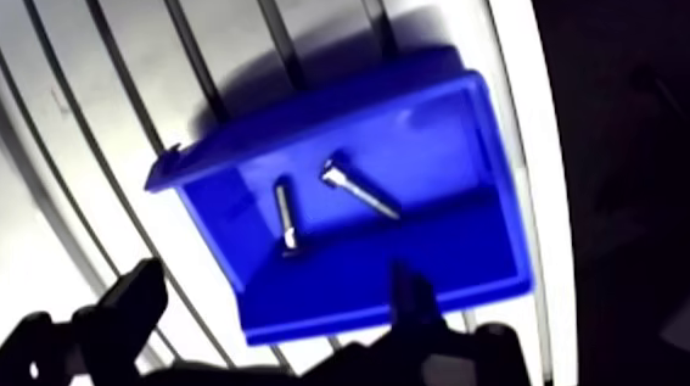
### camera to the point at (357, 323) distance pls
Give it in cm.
22

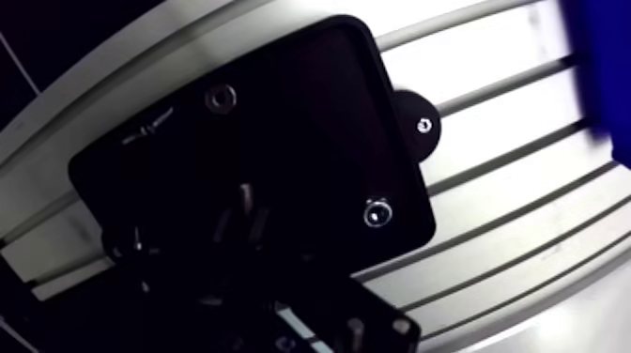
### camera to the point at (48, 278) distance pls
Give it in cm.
26

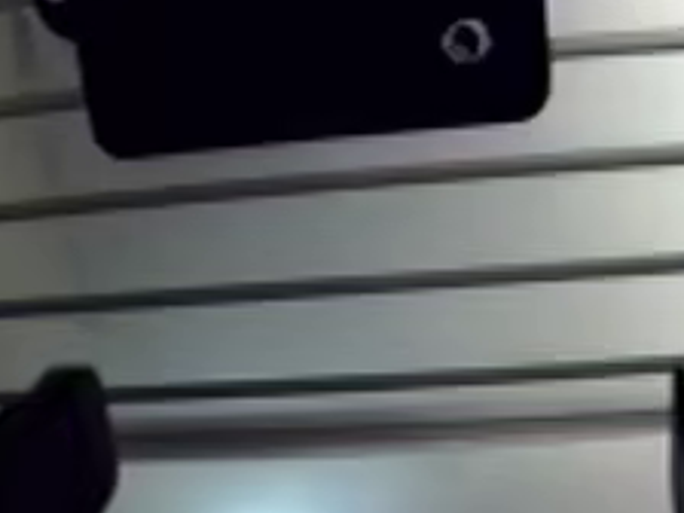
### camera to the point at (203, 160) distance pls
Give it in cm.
52

